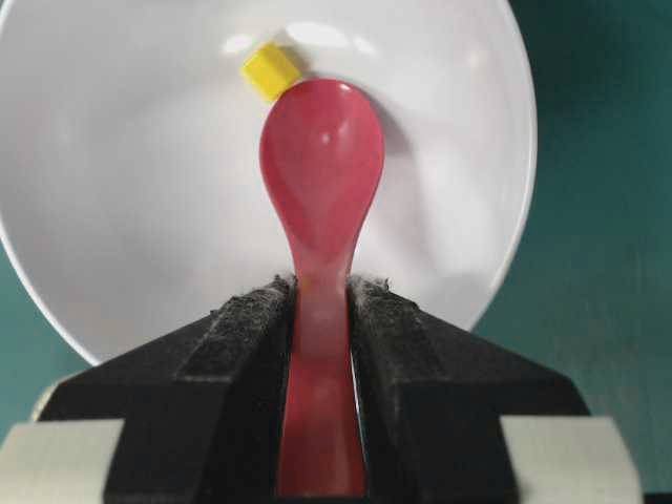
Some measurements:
The depth of the bowl is 22.3 cm.
The actual distance between the bowl at (x=127, y=189) and the block at (x=271, y=70) is close to 6.1 cm.
Edge to edge, the block spans 1.4 cm.
